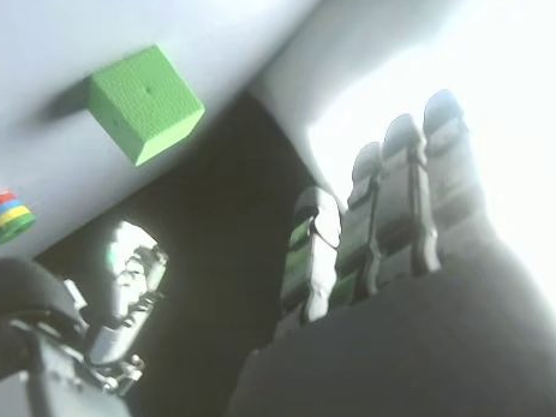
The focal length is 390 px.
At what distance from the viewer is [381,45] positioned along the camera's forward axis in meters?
0.617

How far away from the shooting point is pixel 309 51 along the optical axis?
68.5cm

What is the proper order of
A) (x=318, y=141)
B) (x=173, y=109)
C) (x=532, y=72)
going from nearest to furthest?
(x=173, y=109), (x=532, y=72), (x=318, y=141)

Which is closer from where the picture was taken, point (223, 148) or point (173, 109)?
point (173, 109)

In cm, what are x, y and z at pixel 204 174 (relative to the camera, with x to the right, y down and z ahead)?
(-16.7, -7.6, 97.7)

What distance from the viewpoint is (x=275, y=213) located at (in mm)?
915

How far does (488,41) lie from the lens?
21.04 inches

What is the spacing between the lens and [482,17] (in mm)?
528

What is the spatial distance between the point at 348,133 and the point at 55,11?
1.733 feet

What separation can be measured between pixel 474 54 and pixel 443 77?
0.052 meters

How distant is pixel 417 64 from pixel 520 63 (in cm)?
14.4

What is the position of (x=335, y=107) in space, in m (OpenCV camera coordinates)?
(0.101, -0.174, 0.702)

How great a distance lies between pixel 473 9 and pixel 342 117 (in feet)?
0.832

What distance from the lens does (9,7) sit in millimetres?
214

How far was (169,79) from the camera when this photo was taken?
1.173ft

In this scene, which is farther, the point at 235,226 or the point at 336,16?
the point at 235,226

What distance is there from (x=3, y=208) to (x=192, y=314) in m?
0.541

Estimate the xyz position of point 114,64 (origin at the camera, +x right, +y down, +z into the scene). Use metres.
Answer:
(-0.124, -0.110, 0.342)

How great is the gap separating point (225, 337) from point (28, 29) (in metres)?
0.739

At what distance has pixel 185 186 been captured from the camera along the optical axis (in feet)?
3.218

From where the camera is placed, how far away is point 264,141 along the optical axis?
933mm

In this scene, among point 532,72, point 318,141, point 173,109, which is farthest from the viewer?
point 318,141

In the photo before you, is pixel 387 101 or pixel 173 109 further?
pixel 387 101
